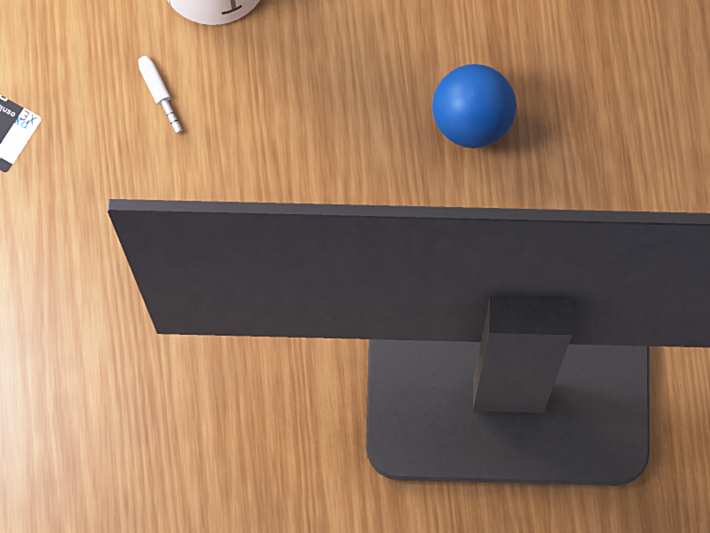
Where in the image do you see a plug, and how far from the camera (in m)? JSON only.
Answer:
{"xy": [158, 91], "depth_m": 1.866}

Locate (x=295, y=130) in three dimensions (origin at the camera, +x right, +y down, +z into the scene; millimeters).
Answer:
(-48, -110, 1870)

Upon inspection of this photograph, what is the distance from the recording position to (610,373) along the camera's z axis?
1.807 metres

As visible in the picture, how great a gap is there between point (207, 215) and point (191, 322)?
28.2cm

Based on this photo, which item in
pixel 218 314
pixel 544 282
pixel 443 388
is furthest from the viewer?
pixel 443 388

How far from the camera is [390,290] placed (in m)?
1.542

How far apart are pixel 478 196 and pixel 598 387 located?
0.599ft

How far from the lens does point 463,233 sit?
1.399 metres

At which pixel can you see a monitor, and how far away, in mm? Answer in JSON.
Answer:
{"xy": [449, 296], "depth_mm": 1554}

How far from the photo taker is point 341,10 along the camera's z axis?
1.896 m

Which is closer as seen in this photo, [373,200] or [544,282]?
[544,282]

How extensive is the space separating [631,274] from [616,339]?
189mm

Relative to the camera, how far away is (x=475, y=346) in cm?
181.4

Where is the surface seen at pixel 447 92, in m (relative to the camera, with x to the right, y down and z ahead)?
(0.073, -0.136, 1.815)

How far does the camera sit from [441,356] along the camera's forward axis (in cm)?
181.2

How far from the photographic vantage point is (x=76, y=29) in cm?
189.3

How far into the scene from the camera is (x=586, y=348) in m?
1.812

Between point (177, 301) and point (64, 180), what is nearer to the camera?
point (177, 301)

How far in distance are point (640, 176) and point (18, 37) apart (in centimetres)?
51.9
